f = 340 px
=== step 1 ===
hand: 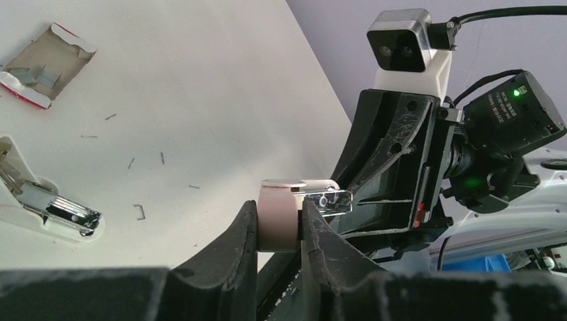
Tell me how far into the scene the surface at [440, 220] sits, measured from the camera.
~17.2 in

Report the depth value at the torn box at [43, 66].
~10.4 in

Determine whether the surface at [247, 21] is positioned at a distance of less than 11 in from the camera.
no

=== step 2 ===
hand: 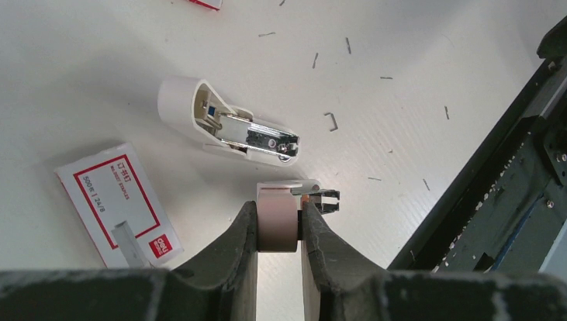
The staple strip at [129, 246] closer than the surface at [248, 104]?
yes

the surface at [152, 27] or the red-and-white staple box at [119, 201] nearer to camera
the red-and-white staple box at [119, 201]

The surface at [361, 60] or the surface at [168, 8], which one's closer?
the surface at [168, 8]

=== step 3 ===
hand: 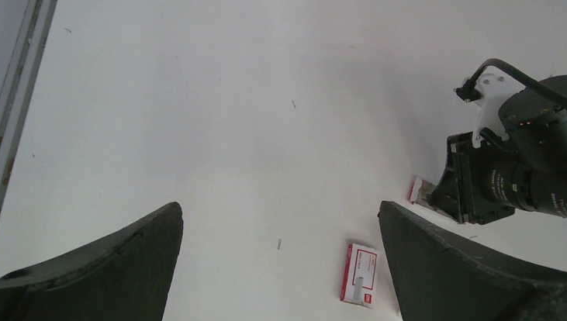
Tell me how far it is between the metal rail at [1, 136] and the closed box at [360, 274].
~18.7 in

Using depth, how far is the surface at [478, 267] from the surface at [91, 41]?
~21.6 in

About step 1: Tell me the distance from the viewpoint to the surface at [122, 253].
~10.4 in

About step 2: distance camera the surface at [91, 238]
~6.7 in

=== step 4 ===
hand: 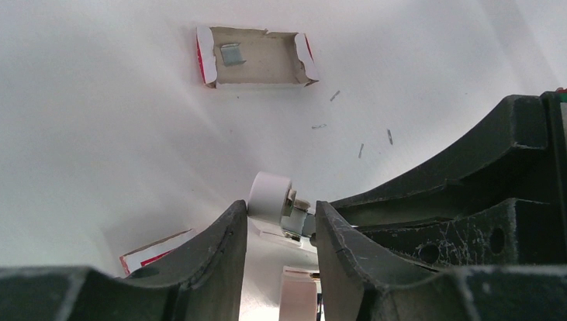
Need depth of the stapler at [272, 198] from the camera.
~5.7 in

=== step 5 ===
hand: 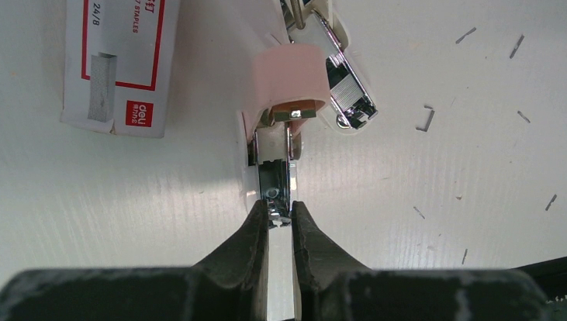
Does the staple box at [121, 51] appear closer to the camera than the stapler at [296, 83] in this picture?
no

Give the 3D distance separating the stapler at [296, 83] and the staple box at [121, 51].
~2.9 in

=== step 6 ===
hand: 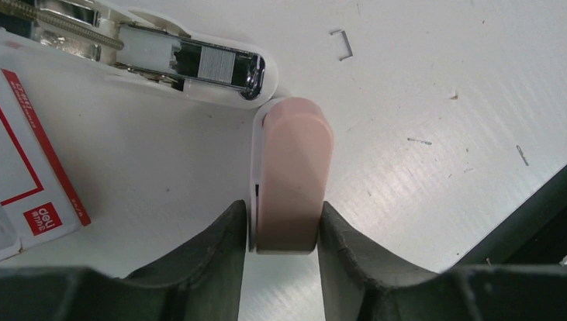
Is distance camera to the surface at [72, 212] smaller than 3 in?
no

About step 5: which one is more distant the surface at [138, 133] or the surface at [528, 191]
the surface at [528, 191]

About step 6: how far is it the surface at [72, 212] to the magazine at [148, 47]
~2.8 in

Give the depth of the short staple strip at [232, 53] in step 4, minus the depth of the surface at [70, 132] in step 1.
-1.9 in

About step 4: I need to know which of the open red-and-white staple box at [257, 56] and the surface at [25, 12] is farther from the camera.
the open red-and-white staple box at [257, 56]

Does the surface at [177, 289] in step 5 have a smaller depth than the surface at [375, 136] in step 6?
yes

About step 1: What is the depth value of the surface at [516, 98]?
~10.1 in

